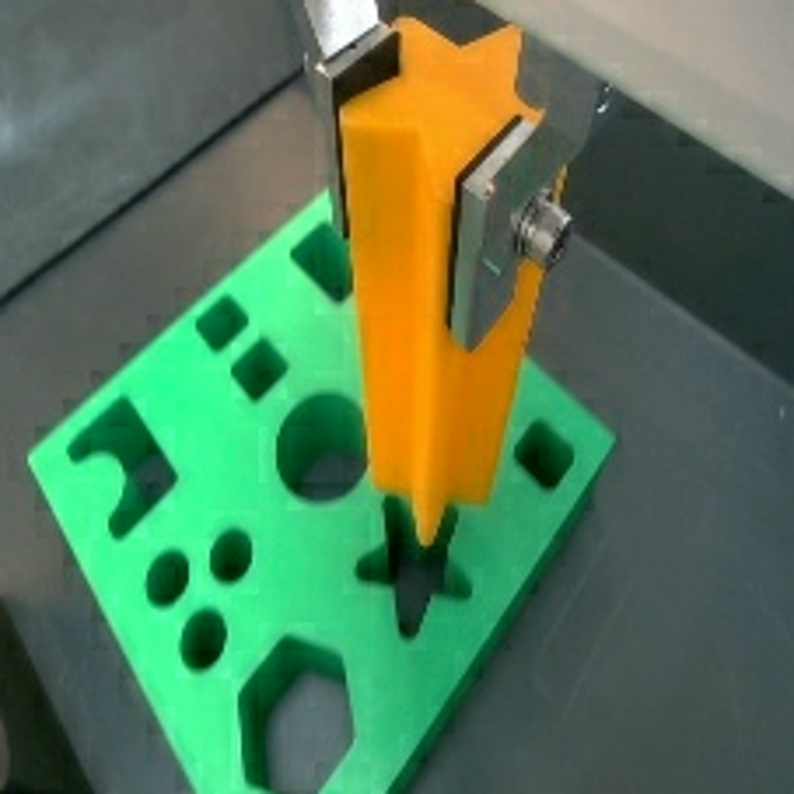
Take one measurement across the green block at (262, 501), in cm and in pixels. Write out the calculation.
Real size: about 23.4 cm
Opposite edges: (112, 381), (473, 670)
Apparent size = sqrt((473 - 112)^2 + (670 - 381)^2) = 462 px
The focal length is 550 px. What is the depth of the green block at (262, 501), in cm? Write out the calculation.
Distance = focal length * real size / apparent size = 550 * 23.4 / 462 = 27.9 cm
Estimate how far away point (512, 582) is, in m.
0.258
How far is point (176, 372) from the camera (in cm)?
32.2
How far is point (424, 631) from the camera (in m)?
0.250
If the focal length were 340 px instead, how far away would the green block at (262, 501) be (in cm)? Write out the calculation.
Distance = focal length * real size / apparent size = 340 * 23.4 / 462 = 17.2 cm
